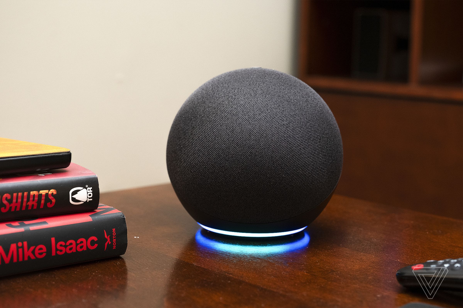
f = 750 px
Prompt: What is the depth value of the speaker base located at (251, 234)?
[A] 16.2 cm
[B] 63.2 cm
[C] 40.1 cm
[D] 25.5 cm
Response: [B]

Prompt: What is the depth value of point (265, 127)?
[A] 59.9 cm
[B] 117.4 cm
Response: [A]

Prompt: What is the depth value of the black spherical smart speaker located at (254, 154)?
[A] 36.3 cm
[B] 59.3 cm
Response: [B]

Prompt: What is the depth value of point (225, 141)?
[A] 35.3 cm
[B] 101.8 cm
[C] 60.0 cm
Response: [C]

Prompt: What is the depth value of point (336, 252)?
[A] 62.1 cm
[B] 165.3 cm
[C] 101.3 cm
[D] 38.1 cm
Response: [A]

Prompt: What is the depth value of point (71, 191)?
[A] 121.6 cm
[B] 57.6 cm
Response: [B]

